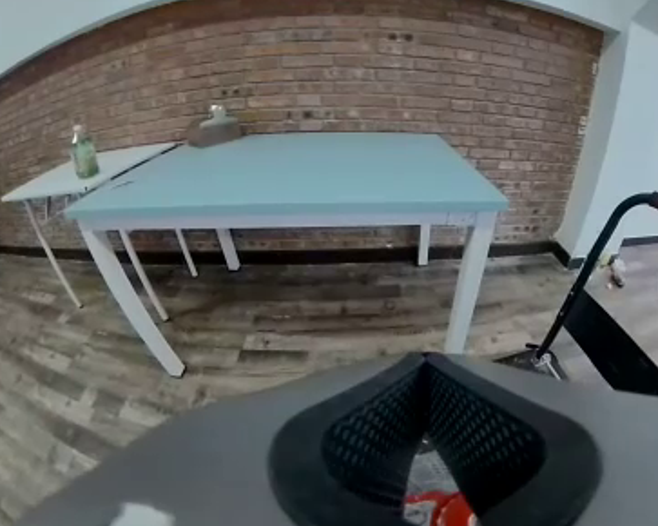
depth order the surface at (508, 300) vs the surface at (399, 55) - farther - The surface at (508, 300).
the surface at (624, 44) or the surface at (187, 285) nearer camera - The surface at (624, 44).
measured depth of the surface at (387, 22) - 88.1 centimetres.
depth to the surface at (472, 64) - 90.3 centimetres.
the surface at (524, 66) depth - 84.1 centimetres.
